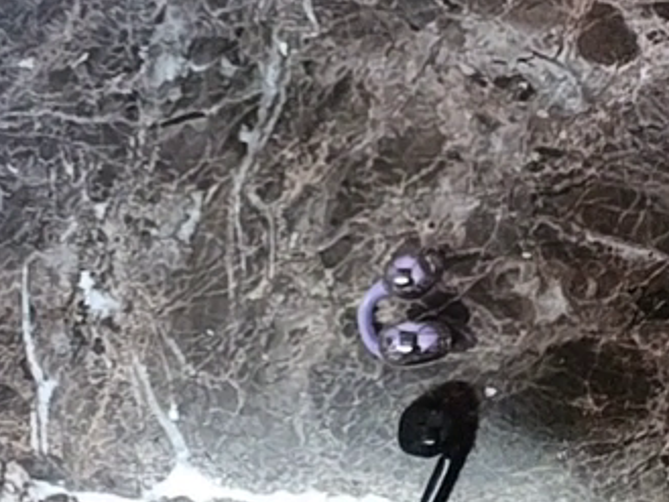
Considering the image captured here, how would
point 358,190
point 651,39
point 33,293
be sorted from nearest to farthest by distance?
point 651,39, point 358,190, point 33,293

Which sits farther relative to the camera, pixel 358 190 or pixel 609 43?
pixel 358 190

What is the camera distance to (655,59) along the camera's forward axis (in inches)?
6.17

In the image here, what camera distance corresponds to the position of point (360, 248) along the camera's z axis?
0.19 meters

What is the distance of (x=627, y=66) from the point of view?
0.16m

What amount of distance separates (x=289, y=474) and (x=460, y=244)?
8.3 cm

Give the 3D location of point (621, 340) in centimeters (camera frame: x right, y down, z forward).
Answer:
(7.0, 2.3, 16.1)

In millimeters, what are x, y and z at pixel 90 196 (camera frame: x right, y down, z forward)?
(-83, -18, 226)

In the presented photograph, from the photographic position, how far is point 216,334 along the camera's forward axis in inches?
8.10

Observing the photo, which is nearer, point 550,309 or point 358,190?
point 550,309

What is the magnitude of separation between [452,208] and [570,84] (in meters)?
0.04

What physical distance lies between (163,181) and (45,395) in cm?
9.3

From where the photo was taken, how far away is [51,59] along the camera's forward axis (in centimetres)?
23.5

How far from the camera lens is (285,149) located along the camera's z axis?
0.20 metres

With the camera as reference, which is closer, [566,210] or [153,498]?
[566,210]

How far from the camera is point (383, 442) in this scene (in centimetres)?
18.5

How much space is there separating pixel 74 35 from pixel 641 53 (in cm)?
18.8

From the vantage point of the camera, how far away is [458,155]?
0.581 feet

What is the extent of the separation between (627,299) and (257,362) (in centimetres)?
10.4

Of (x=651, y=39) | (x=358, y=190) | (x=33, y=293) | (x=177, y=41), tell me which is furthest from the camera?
(x=33, y=293)

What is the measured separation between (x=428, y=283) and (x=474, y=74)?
0.183 feet

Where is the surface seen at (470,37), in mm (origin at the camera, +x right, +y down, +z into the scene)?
(36, -56, 175)

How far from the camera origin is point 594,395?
16.3 centimetres
